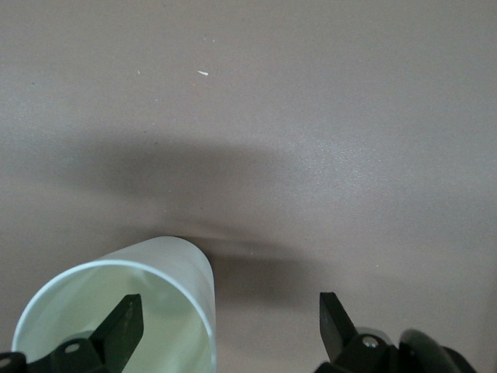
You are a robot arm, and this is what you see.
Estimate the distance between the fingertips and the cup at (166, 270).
0.06 m
